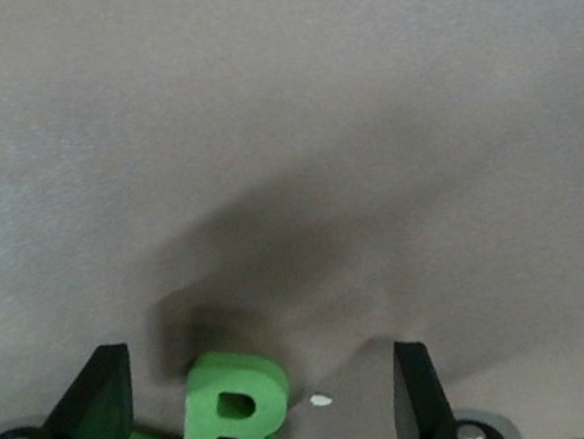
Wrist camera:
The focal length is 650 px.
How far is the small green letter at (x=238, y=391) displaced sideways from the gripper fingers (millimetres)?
left by 5 millimeters

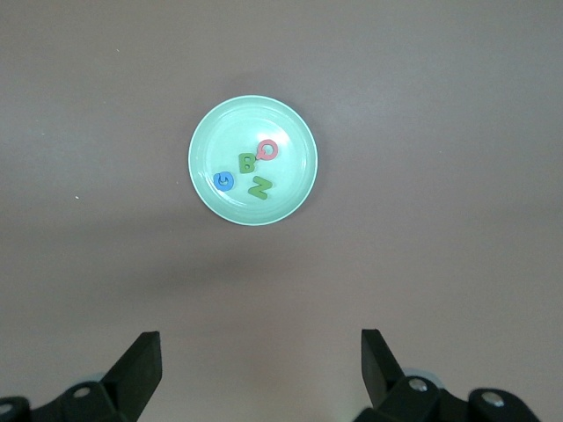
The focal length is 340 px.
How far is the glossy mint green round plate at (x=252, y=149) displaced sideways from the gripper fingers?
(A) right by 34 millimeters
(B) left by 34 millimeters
B

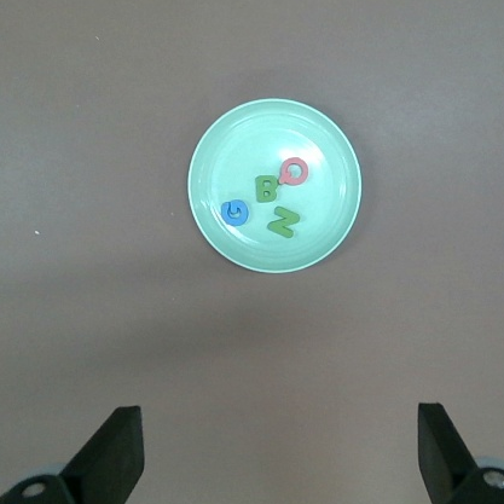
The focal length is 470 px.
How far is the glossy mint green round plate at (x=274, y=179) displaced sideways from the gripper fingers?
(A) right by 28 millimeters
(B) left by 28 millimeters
B

